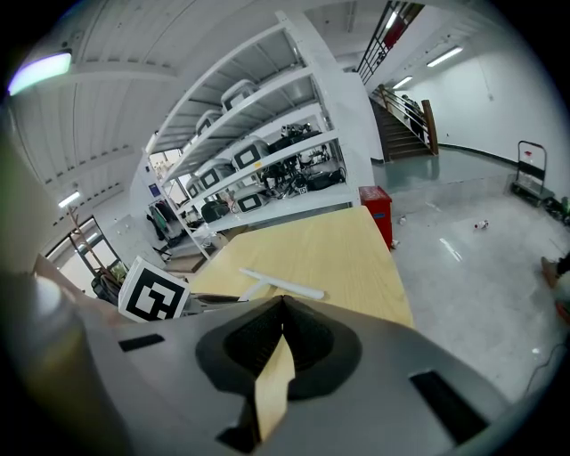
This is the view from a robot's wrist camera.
1. Checking: how far is the squeegee at column 280, row 284 from my camera right now?
Roughly 24 centimetres
2. Estimate the camera's range to the spot at column 197, row 163.
Roughly 134 centimetres
3. Along the viewing direction, how far away is the spot at column 202, row 278?
Roughly 40 centimetres
4. Compared with the spot at column 166, row 243, is the spot at column 228, row 251 farther from the camera?
No
5. What's the 3D distance the squeegee at column 280, row 284 to the spot at column 393, row 141?
Roughly 363 centimetres
6. How much farther away does the spot at column 164, row 209 sit than the spot at column 190, row 133?
Roughly 194 centimetres
7. What depth would a depth sensor at the camera report for the spot at column 393, row 141?
Roughly 211 centimetres
